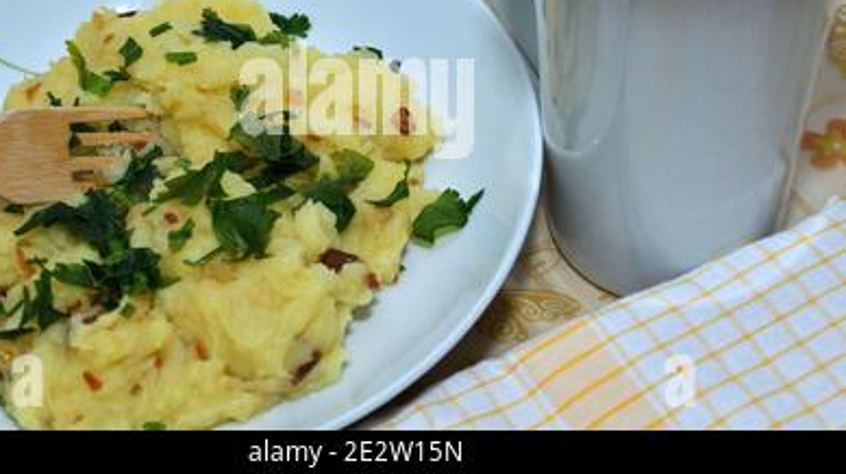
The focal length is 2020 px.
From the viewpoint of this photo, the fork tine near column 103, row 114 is twenty-four inches away.
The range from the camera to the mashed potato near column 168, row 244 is twenty-two inches.
